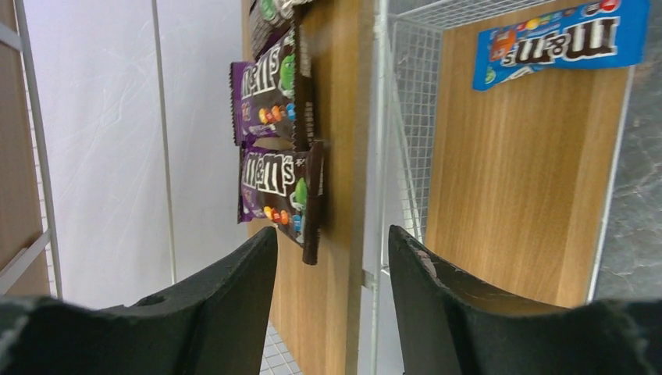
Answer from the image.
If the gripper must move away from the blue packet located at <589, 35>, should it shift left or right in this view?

left

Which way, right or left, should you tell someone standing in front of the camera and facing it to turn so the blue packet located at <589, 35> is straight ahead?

left

